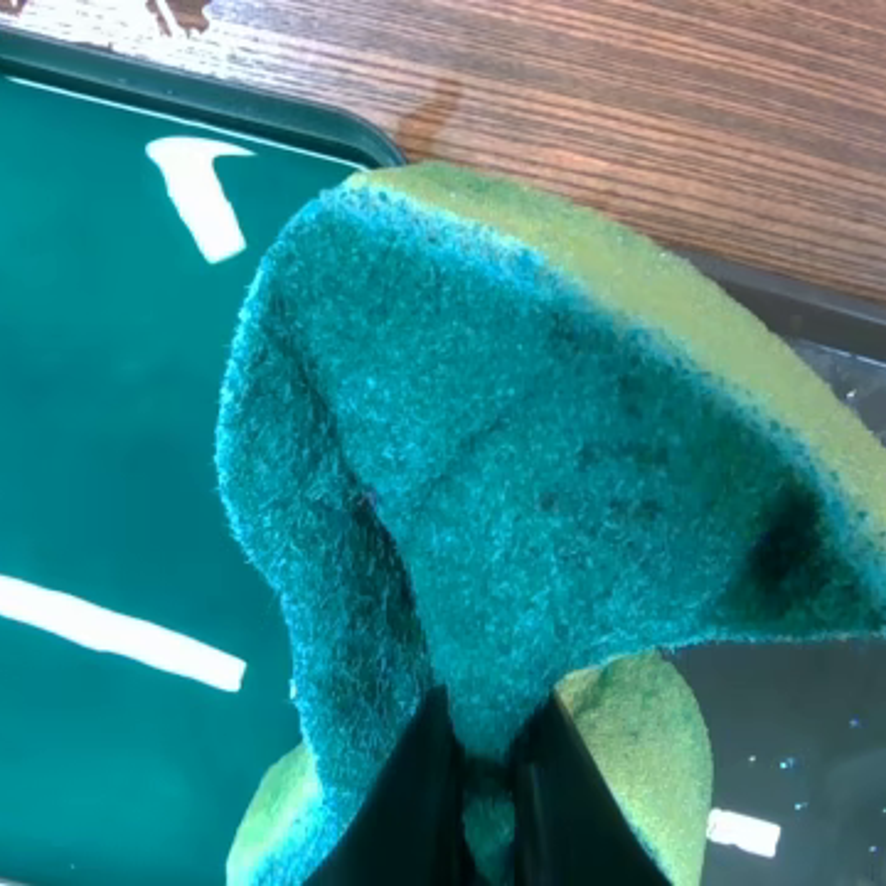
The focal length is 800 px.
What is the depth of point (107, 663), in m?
0.244
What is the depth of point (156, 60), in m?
0.202
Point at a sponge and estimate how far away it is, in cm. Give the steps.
Position in the image: (557, 481)
Edge pixels: (367, 173), (575, 670)
Span in the image = sqrt((575 - 367)**2 + (670 - 173)**2) = 539 px
Physical span ~ 5.4 cm
Distance = focal length * physical span / span in the image = 800 * 5.4 / 539 = 8.0 cm
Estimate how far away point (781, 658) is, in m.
0.242
